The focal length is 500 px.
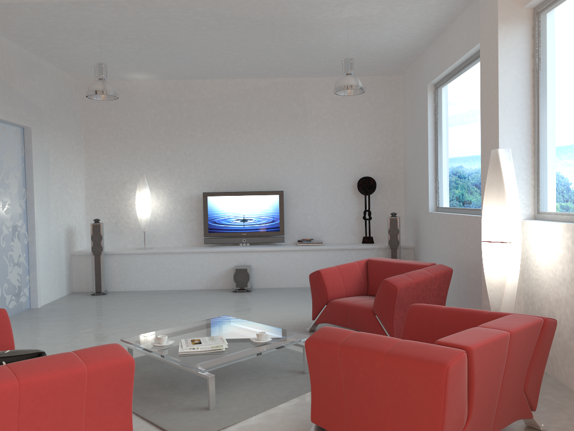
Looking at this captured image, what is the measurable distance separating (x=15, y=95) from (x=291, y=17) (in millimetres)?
3695

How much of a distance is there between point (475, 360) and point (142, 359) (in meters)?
3.13

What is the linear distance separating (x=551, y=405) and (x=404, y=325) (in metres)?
1.11

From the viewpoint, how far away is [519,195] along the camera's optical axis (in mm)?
4300

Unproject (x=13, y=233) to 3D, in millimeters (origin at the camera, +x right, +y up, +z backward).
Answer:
(-3553, -230, -6463)

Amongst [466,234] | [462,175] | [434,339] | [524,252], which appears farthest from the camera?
[462,175]

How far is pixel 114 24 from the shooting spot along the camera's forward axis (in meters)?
5.80

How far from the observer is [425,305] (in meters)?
3.36

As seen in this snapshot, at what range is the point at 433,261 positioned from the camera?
696 cm

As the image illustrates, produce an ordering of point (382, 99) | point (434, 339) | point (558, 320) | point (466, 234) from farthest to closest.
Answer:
point (382, 99), point (466, 234), point (558, 320), point (434, 339)

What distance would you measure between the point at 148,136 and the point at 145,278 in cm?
243

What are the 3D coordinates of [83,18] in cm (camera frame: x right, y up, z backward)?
(-229, 221, -560)

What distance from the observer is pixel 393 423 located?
2.41m

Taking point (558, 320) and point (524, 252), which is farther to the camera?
point (524, 252)

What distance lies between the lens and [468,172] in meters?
5.89

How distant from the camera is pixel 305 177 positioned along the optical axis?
338 inches

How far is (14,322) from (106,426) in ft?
14.0

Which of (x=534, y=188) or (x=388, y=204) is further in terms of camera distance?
(x=388, y=204)

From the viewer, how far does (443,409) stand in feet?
7.16

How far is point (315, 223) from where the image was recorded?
8.61 metres

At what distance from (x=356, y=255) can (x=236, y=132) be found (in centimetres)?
292

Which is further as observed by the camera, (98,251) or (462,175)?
(98,251)

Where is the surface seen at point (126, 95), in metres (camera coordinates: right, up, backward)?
(-2.75, 2.06, -8.53)
